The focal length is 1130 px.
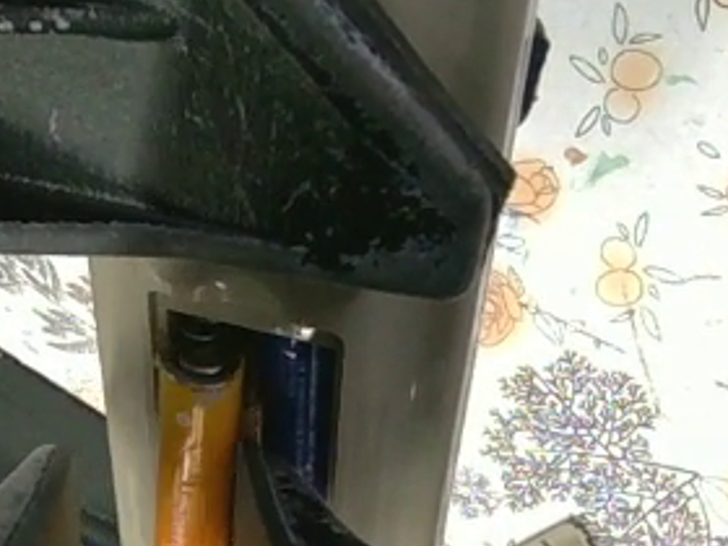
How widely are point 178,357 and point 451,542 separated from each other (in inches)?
10.50

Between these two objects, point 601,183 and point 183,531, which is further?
point 601,183

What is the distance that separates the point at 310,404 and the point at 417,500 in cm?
2.2

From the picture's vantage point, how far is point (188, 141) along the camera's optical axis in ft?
0.339

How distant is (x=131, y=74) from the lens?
0.100 m

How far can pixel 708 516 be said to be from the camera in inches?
13.62

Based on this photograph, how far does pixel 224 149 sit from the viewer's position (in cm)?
10.3

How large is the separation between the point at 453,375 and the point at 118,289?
0.042 m

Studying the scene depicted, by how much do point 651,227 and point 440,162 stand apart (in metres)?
0.240

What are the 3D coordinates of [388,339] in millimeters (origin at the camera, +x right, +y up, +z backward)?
(2, -8, -131)

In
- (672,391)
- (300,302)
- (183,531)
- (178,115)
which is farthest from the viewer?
(672,391)

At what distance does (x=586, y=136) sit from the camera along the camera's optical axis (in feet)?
1.083

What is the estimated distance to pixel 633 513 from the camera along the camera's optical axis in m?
0.356

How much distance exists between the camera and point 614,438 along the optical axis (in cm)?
35.1

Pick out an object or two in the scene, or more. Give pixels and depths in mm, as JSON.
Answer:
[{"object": "orange battery", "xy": [193, 487], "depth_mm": 145}, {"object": "dark blue battery", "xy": [295, 422], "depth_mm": 139}]

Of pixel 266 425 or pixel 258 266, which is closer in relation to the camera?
pixel 258 266

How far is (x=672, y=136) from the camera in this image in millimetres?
322

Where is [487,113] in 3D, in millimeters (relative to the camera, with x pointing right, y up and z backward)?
(11, 15, -112)
